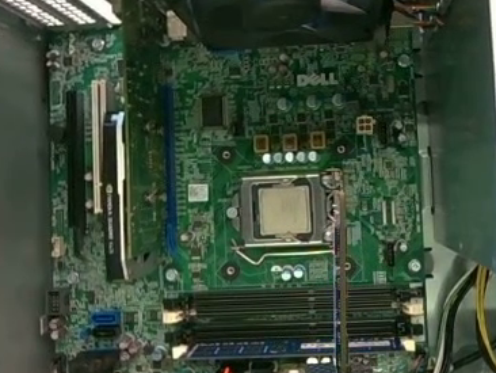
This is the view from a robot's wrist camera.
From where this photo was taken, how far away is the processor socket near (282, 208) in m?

0.343

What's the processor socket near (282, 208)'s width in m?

0.056

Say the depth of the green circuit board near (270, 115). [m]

0.350

